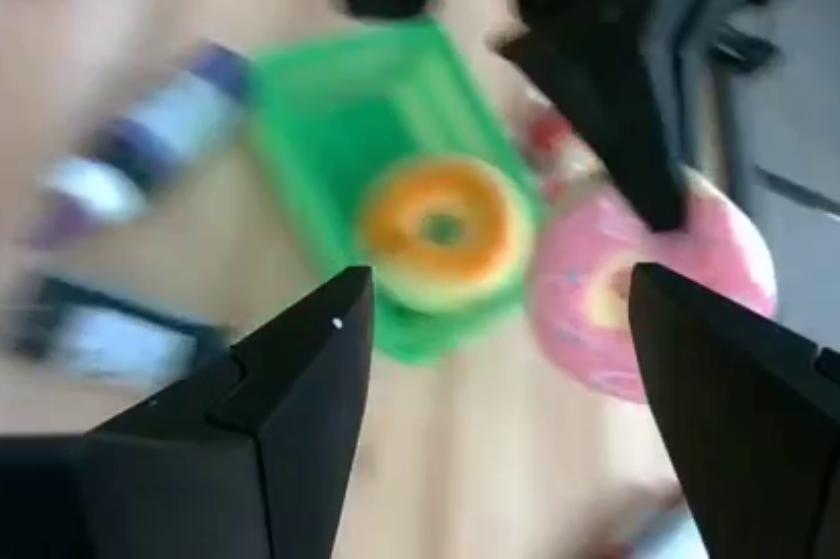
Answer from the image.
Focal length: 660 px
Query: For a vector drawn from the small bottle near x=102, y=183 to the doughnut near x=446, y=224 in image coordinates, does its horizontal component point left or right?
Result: right
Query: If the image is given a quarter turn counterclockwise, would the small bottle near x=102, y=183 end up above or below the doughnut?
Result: below
